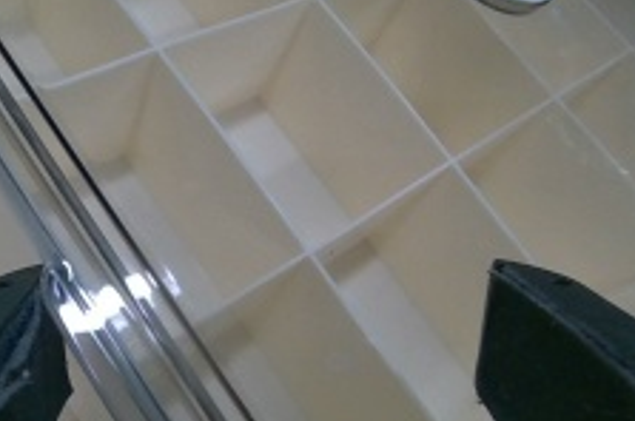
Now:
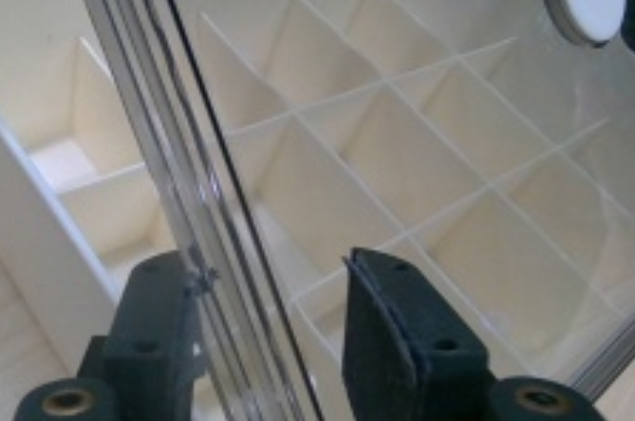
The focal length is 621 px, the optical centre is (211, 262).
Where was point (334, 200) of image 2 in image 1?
[361, 115]
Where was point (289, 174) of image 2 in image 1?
[303, 79]
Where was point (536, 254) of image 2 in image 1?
[601, 187]
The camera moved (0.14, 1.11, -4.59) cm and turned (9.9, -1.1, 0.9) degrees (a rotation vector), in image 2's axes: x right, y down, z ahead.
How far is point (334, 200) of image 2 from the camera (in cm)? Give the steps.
Match in image 1: (361, 115)
Lens distortion: small
Corrected for the turn = (361, 115) rotated by (-9.9, 1.1, -0.9) degrees = (368, 222)
Parallax in x = 368 - 334 = 34 px
Pixels from centre = 368 - 211 = 157 px
Depth = (focal length * move right - pixels from centre * move ahead) / parallax = (621 * 0.14 - 157 * (-4.59)) / 34 = (86.94 - (-720.63)) / 34 = 807.57 / 34 = 23.8 cm
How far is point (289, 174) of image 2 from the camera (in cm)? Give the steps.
Match in image 1: (303, 79)
Lens distortion: small
Corrected for the turn = (303, 79) rotated by (-9.9, 1.1, -0.9) degrees = (310, 189)
Parallax in x = 310 - 289 = 21 px
Pixels from centre = 310 - 211 = 99 px
Depth = (focal length * move right - pixels from centre * move ahead) / parallax = (621 * 0.14 - 99 * (-4.59)) / 21 = (86.94 - (-454.41)) / 21 = 541.35 / 21 = 25.8 cm
